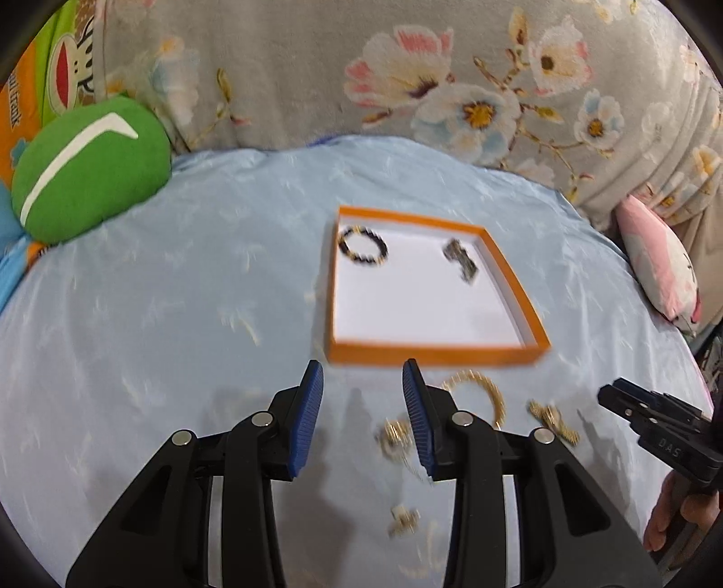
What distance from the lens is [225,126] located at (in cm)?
41.2

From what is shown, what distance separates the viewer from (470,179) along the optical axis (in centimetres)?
46.2

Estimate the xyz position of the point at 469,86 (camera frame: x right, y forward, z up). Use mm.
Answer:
(195, 371, 375)

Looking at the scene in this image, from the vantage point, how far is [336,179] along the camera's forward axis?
42.2 centimetres

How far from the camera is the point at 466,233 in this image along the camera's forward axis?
14.38 inches

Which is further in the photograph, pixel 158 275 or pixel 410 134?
pixel 410 134

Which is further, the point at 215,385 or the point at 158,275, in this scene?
the point at 158,275

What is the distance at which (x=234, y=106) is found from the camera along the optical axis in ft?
1.26

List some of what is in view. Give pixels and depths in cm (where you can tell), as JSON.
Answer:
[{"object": "chain bracelet", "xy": [486, 386]}, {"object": "orange tray", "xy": [434, 354], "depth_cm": 20.8}, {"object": "dark beaded bracelet", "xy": [363, 247]}, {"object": "pink pillow", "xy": [659, 257]}, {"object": "silver watch", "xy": [460, 259], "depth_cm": 33.9}, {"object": "green cushion", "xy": [90, 167]}]

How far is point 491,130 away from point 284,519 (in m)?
0.65

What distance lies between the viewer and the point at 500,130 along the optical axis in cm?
44.4

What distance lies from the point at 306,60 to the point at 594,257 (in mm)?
704

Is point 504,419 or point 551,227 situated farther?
point 551,227

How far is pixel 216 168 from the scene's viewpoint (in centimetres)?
38.9

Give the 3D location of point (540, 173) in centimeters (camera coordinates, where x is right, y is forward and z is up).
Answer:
(42.6, 51.7, 28.6)

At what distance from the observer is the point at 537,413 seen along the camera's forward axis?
0.648 ft

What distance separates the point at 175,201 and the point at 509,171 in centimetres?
66.9

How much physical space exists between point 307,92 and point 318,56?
0.07 meters
